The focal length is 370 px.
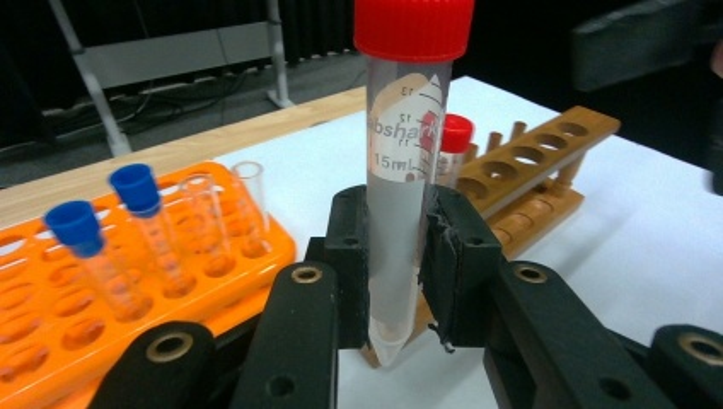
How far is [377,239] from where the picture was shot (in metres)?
0.084

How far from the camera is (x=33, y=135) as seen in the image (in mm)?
1306

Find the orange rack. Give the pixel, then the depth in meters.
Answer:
(256, 247), 0.218 meters

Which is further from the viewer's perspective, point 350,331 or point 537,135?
point 537,135

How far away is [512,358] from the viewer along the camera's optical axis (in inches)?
2.74

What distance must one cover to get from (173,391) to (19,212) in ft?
1.312

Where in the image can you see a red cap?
(413, 29)

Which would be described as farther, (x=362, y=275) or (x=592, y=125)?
(x=592, y=125)

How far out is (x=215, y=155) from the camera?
0.416 meters

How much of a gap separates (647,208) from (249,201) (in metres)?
0.348

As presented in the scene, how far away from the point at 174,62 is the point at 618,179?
5.394ft

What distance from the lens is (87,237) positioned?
0.145m

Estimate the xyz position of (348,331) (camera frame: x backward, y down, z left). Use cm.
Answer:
(-8.2, 2.8, 0.3)

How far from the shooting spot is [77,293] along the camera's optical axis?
19.1 centimetres

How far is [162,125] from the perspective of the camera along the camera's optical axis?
1.689 metres

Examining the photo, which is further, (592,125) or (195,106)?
(195,106)

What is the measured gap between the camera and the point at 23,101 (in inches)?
48.18

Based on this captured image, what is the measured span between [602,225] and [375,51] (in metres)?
0.330

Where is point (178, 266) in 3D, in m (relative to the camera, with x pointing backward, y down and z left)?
(-0.184, 0.031, 0.092)
